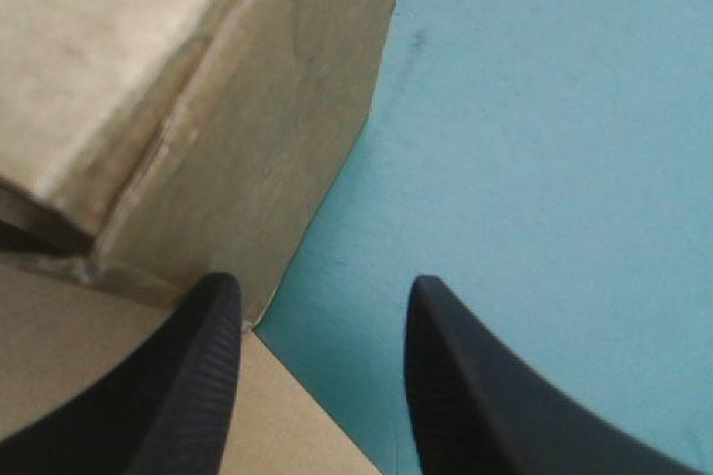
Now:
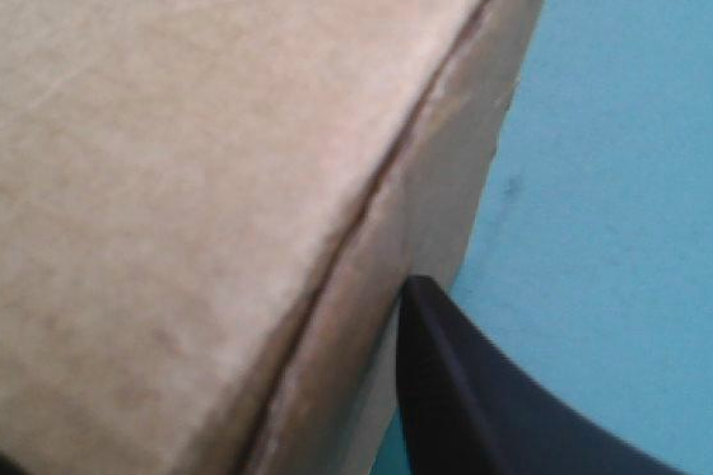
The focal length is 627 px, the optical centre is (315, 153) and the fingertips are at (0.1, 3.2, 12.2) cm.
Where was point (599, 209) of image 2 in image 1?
[495, 60]
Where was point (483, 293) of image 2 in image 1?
[390, 133]
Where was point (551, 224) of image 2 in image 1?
[453, 73]
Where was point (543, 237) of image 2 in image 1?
[444, 84]
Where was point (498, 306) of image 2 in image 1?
[403, 145]
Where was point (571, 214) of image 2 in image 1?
[470, 64]
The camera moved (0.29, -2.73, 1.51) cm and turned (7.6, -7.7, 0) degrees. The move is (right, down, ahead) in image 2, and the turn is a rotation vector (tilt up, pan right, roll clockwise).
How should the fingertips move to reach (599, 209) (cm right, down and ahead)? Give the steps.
Match in image 1: (495, 60)
Lens distortion: small
Corrected for the turn = (495, 60) rotated by (-7.6, 7.7, 0) degrees = (588, 141)
Shift in y = 141 - 209 = -68 px
Pixels from centre = 141 - 153 = -12 px
Depth = (focal length · move down - pixels from centre · move ahead) / shift = (627 · (-2.73) - (-12) · 1.51) / (-68) = (-1711.71 - (-18.12)) / (-68) = -1693.59 / (-68) = 24.9 cm
Right of the camera ≈ 11.1 cm
Down from the camera ≈ 2.2 cm
From the fingertips = (right, down, depth) - fingertips = (11.1, 2.2, 24.9) - (0.1, 3.2, 12.2) = (11.0, -1.0, 12.7) cm
Would the fingertips close on that exact spot? no
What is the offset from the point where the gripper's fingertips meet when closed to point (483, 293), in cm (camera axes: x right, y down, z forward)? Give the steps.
Match in image 1: (390, 133)
Lens distortion: small
Corrected for the turn = (390, 133) rotated by (-7.6, 7.7, 0) degrees = (478, 217)
Shift in y = 217 - 293 = -76 px
Pixels from centre = 217 - 153 = 64 px
Depth = (focal length · move down - pixels from centre · move ahead) / shift = (627 · (-2.73) - 64 · 1.51) / (-76) = (-1711.71 - 96.64) / (-76) = -1808.35 / (-76) = 23.8 cm
Right of the camera = (x - centre x) · depth / focal length = (483 - 315) · 23.8 / 627 = 6.4 cm
Down from the camera = (y - centre y) · depth / focal length = (293 - 153) · 23.8 / 627 = 5.3 cm
From the fingertips = (right, down, depth) - fingertips = (6.4, 5.3, 23.8) - (0.1, 3.2, 12.2) = (6.3, 2.1, 11.6) cm
Would the fingertips close on that exact spot? no
